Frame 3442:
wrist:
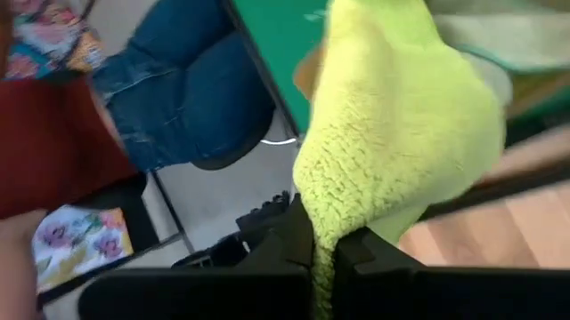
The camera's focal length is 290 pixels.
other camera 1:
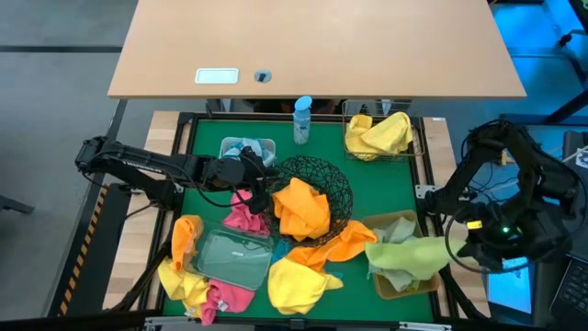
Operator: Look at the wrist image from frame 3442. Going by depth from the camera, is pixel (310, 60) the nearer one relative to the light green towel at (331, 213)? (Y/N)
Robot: N
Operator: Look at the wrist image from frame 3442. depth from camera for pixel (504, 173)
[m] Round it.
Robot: 0.33 m
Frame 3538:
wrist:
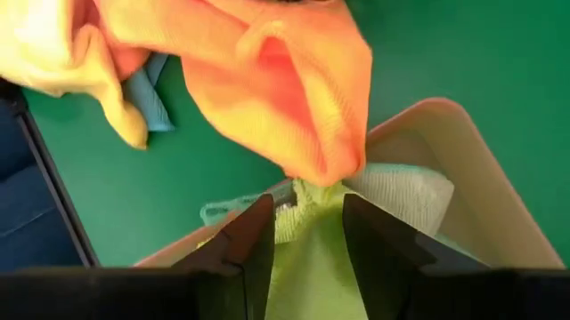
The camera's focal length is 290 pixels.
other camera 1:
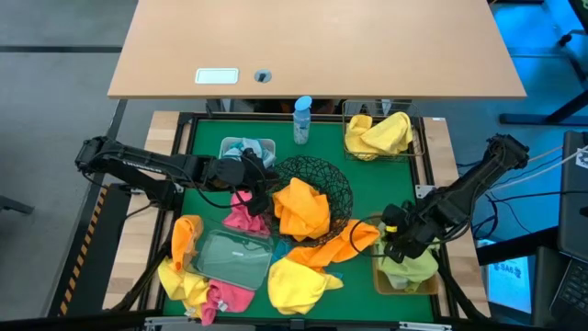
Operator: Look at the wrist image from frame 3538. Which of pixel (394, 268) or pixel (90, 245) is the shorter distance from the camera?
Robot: pixel (394, 268)
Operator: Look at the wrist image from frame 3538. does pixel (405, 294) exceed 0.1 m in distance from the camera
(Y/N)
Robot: N
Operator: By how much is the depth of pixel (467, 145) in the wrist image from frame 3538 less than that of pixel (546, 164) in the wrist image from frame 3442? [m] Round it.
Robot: 0.12 m
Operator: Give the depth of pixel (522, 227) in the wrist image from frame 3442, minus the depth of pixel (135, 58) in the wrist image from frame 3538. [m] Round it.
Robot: 0.08 m
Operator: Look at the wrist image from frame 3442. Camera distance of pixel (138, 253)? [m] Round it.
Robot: 1.74 m
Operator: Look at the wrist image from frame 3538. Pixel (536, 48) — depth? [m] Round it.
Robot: 0.21 m
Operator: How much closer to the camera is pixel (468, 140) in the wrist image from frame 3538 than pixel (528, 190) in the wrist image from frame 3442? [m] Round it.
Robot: 0.13 m
